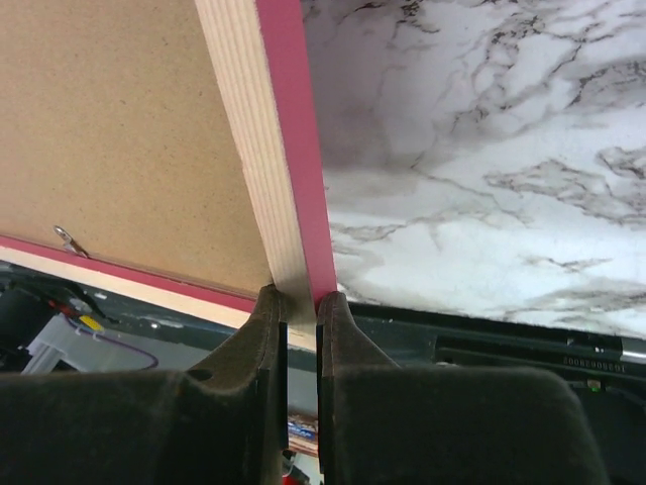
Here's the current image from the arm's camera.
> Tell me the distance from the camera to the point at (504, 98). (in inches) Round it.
6
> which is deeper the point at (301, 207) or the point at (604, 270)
point at (604, 270)
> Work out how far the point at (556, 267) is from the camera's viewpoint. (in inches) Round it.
8
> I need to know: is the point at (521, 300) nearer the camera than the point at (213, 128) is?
No.
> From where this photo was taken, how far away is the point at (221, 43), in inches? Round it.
3
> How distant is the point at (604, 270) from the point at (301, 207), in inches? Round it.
7
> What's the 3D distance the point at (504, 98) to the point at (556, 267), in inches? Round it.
4
